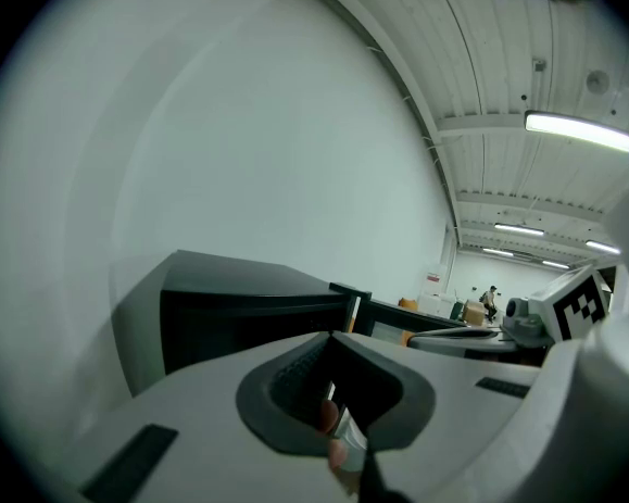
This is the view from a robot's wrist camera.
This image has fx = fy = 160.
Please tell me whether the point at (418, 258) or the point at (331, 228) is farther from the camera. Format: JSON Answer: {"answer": "point at (418, 258)"}
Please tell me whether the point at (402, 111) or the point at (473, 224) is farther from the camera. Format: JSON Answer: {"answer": "point at (473, 224)"}
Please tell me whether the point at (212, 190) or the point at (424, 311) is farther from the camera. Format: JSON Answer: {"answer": "point at (424, 311)"}
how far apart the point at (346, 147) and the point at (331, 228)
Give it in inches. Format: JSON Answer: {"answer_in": 17.0}
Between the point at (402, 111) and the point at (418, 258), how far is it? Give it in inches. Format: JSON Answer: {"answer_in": 62.0}
